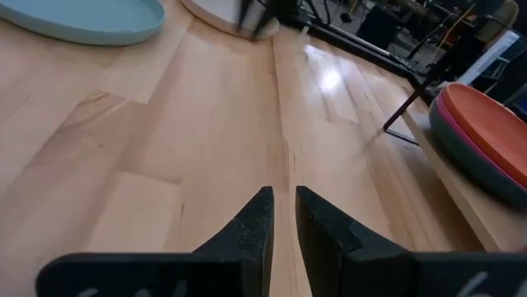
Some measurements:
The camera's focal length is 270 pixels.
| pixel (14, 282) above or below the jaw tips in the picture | below |
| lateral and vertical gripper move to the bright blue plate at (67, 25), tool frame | 188 millimetres left; 78 millimetres up |
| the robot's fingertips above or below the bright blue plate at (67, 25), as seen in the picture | below |
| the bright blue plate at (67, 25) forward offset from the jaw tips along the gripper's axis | 168 millimetres |
